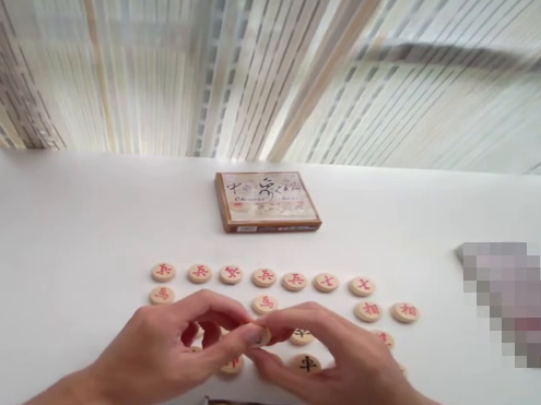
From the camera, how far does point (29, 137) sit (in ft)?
1.428

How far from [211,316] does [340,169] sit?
1.474 feet

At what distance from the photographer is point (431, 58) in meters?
0.483

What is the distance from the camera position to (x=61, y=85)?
0.399 metres

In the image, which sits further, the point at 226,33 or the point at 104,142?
the point at 104,142

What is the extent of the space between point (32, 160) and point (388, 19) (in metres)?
0.489

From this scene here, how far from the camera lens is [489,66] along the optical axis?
507 millimetres

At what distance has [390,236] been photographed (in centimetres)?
46.5

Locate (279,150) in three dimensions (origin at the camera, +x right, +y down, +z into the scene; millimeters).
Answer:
(5, -97, 521)

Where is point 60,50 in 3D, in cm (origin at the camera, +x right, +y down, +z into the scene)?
(-23.5, -22.6, 35.8)

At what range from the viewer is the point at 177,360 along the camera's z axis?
0.212 m

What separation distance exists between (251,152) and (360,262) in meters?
0.253

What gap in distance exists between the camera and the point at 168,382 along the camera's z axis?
0.678 feet

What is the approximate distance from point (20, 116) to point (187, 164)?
9.40 inches

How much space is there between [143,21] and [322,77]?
20.4cm

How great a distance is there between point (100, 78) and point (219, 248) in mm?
300

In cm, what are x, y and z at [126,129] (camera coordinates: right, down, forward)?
(-20.9, -13.9, 46.8)

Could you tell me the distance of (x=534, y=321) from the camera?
38.6cm

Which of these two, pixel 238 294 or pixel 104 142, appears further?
pixel 104 142

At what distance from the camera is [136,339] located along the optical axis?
0.678 feet
